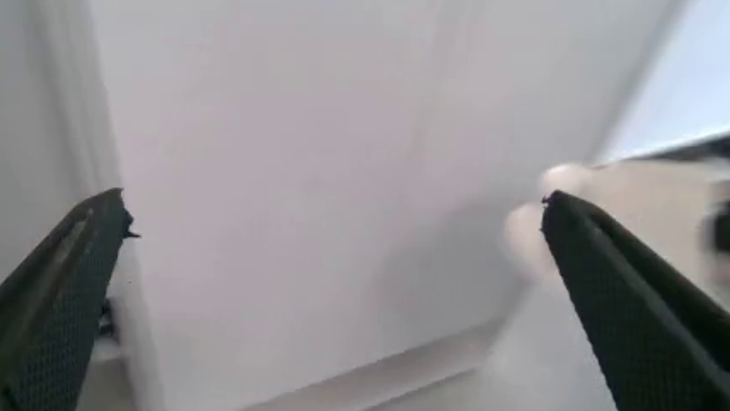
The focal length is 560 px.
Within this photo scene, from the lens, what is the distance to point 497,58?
0.468 metres

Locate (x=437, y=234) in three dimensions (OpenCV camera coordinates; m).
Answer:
(0.070, 0.030, 0.585)

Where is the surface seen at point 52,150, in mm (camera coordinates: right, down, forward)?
(-346, -61, 586)

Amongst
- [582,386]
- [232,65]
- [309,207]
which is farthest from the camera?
[582,386]

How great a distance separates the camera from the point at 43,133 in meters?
0.570

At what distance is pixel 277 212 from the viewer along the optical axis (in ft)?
1.438

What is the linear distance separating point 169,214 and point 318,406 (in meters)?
0.471

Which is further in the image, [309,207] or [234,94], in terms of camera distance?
[309,207]

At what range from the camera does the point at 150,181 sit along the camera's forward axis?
35.5 centimetres

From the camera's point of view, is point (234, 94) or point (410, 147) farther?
point (410, 147)

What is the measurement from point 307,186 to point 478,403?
550 millimetres

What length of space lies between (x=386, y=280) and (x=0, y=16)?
450 mm

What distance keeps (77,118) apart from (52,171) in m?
0.348

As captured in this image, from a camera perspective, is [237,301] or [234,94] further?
[237,301]

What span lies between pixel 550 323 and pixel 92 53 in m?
0.872

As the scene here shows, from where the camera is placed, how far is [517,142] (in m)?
0.556

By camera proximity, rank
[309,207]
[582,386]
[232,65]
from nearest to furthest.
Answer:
[232,65]
[309,207]
[582,386]

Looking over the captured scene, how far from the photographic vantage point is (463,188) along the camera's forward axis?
55.7 centimetres

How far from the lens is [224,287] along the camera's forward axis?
0.457 m

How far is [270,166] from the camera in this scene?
405mm

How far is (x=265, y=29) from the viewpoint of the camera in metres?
0.338

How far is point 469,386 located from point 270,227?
544 mm

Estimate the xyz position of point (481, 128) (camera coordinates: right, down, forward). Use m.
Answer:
(0.100, -0.067, 0.516)
